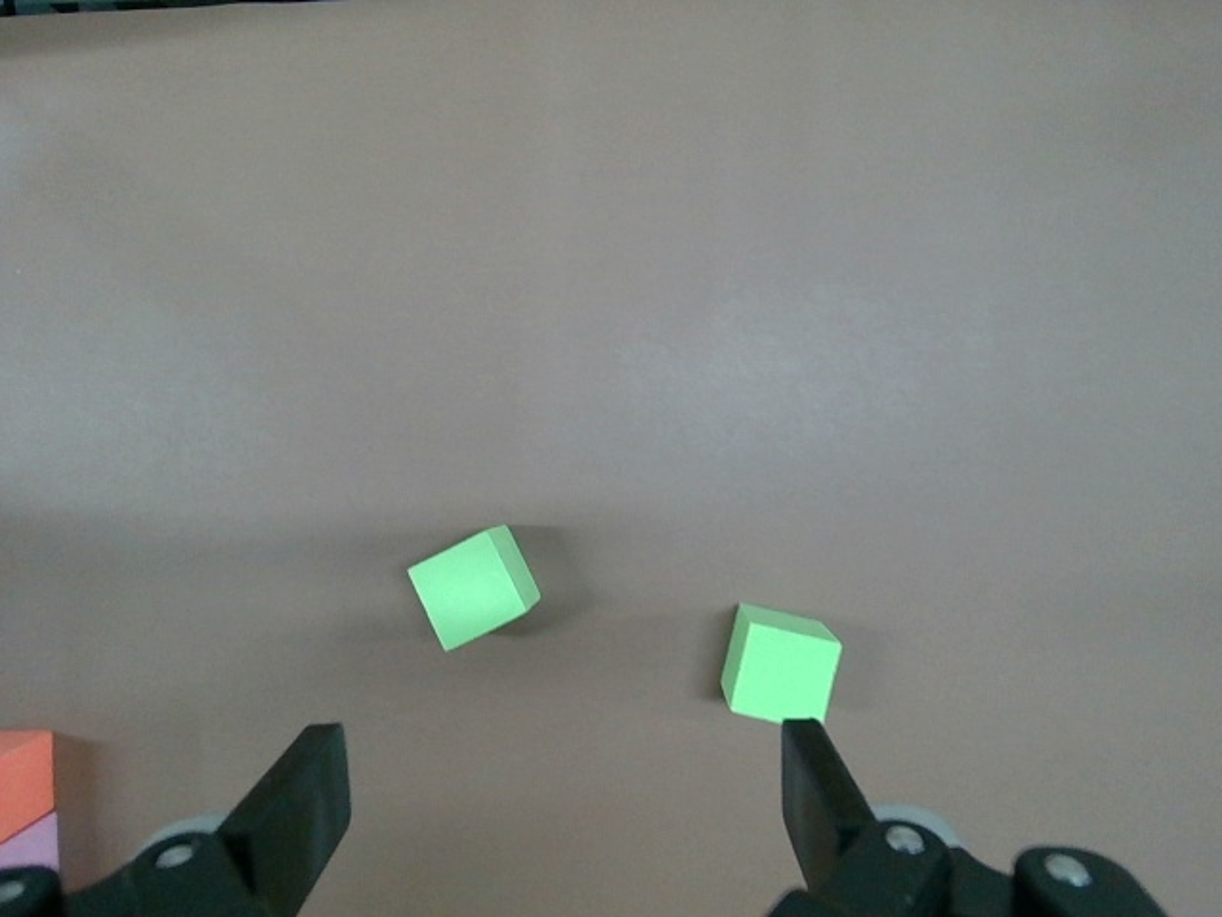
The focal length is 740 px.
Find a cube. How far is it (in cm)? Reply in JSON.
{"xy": [472, 587], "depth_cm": 47.1}
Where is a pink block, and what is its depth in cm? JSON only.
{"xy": [35, 849], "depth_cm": 53.5}
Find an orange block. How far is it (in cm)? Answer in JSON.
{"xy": [35, 749], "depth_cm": 53.5}
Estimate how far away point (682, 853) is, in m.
0.53
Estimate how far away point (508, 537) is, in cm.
51.1
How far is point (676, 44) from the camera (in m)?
0.52
